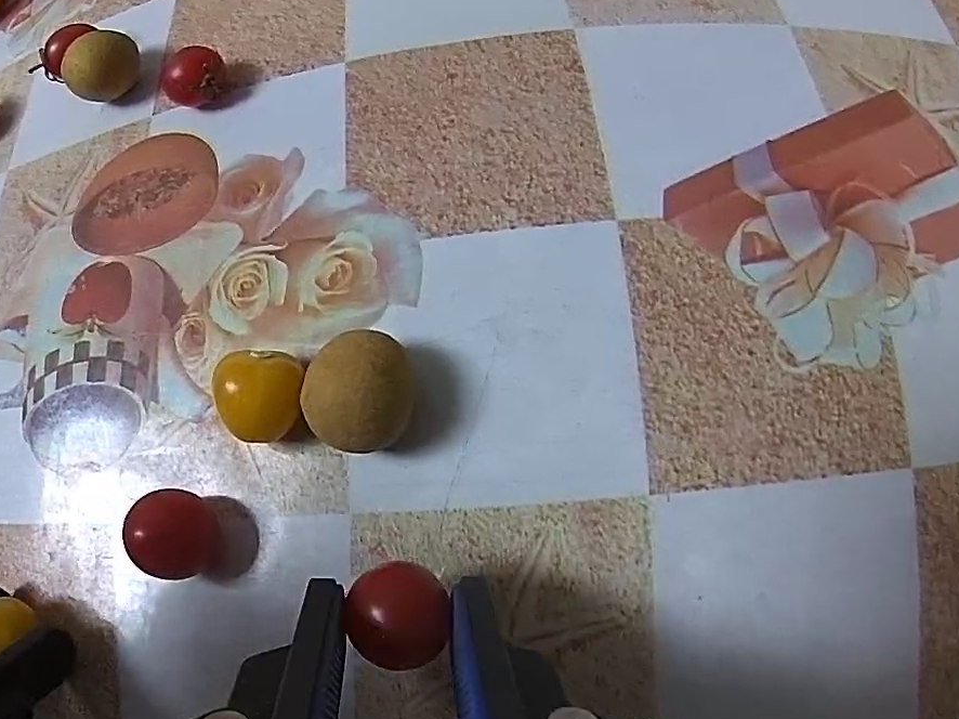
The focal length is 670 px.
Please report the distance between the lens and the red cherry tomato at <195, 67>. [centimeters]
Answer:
Approximately 16.5 cm.
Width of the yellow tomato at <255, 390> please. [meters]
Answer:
My estimate is 0.019 m.
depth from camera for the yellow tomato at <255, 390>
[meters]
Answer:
Somewhere near 0.139 m.
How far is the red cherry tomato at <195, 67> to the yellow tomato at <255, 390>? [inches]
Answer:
roughly 4.1 in
